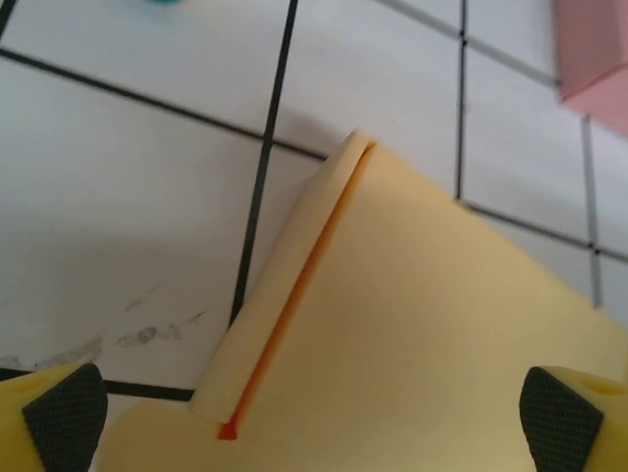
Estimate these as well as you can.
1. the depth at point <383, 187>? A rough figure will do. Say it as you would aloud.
fifteen centimetres
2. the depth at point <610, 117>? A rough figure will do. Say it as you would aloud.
twenty-seven centimetres
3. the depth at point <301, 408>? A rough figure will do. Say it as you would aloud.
thirteen centimetres
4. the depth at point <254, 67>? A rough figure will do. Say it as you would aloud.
eighteen centimetres
